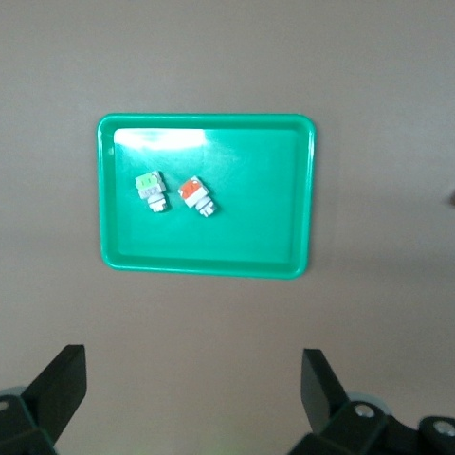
For the fingertips to be even with the green tray seen at (243,237), the arm must advance 44 cm.
Relative to where the gripper currently aims, the green tray seen at (243,237) lies 5 cm to the right and 1 cm up.
